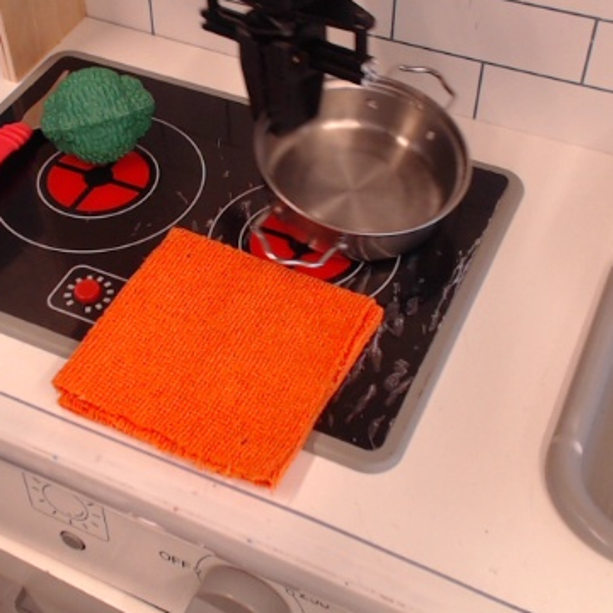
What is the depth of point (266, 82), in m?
0.49
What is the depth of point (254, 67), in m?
0.48
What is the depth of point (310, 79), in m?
0.49
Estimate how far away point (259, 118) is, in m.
0.50
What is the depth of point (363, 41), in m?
0.45
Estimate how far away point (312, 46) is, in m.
0.46
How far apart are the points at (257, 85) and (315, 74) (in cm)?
2.8
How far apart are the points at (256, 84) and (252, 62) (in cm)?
1.2
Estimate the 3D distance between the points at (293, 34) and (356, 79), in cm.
3.7
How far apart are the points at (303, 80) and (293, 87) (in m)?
0.02
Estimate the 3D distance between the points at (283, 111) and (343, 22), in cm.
6.0
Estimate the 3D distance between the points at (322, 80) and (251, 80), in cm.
3.4
